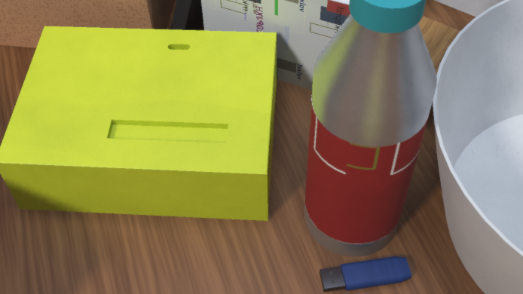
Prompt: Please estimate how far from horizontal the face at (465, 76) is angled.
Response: about 76°

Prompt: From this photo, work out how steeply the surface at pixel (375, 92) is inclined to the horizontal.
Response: about 67°

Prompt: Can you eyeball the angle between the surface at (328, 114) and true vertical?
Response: about 0°

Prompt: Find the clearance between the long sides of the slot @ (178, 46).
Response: about 0.005 metres

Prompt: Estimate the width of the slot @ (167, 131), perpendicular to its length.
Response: about 0.014 metres

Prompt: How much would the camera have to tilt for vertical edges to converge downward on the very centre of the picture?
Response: about 37°

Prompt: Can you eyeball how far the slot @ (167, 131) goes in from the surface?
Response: about 0.005 metres

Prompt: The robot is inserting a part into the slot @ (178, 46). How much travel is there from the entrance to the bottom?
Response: about 0.005 metres

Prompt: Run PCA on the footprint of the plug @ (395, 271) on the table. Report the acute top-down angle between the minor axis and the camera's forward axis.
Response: about 9°

